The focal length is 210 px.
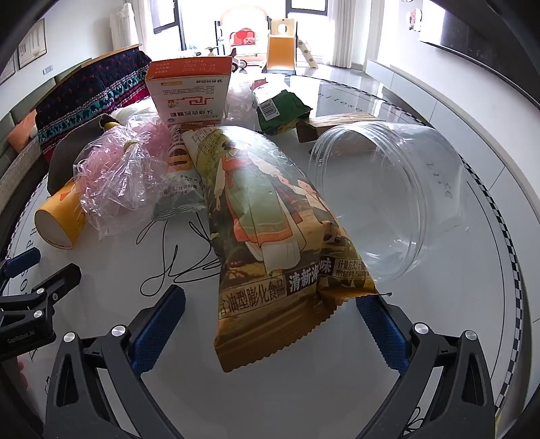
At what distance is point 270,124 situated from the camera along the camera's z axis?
0.593 ft

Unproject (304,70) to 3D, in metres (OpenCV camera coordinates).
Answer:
(0.422, -1.994, 2.052)

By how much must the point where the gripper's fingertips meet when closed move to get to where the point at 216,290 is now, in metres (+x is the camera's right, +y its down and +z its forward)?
(-0.032, -0.001, -0.018)

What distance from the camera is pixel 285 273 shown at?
6.6 centimetres

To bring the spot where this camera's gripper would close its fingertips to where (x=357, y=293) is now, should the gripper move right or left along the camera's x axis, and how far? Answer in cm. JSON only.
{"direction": "right", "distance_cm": 3.5}

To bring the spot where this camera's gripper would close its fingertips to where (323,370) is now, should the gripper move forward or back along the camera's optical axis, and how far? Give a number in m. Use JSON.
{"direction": "back", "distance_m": 0.045}

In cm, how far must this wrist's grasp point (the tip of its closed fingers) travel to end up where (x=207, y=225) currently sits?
5.9

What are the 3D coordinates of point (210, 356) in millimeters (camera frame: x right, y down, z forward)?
(-31, 66, 89)

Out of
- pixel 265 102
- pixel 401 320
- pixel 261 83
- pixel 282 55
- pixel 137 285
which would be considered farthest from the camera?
pixel 282 55

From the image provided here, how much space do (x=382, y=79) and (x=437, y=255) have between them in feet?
6.793

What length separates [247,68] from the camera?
6.967 ft

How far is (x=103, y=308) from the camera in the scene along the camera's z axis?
98 mm

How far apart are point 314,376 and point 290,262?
2.64 inches

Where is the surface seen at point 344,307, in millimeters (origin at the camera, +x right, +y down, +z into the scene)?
(41, 44, 104)

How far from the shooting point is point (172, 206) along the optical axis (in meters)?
0.128

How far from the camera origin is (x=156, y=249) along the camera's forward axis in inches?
4.97

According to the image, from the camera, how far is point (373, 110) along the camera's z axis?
10.74 inches

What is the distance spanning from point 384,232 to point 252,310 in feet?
0.377

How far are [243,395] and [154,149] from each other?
0.178 metres

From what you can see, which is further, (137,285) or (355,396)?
(137,285)

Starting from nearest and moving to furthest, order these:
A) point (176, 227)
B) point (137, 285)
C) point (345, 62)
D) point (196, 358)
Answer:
point (196, 358) < point (137, 285) < point (176, 227) < point (345, 62)

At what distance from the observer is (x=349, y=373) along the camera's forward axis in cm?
8.2

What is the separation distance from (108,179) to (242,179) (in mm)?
96

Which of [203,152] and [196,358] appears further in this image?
[203,152]

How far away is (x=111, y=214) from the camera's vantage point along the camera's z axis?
10.0 cm

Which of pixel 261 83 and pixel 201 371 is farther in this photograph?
pixel 261 83

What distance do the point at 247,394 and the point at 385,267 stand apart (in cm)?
10.9
